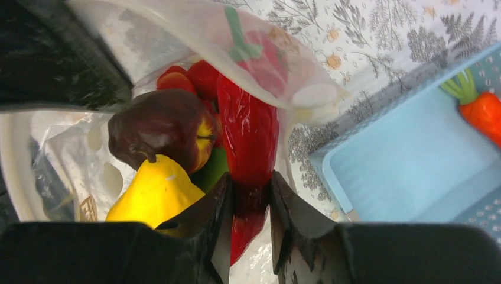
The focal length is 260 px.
> I need to center on the carrot. Shift left or right? Tell me briefly.
Right, no doubt.
> I need to center on the yellow pear. Shift left or right? Tell me briefly.
Left, no doubt.
> I need to center on the blue basket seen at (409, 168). Shift left or right? Tell me briefly.
Right, no doubt.
> What's the approach distance from the fingertips to the blue basket? Tell me briefly.
4.9 inches in the pointing direction.
> Compute the distance along the gripper's forward axis from the finger tips to the carrot. Tell me briefly.
I'd say 6.9 inches.
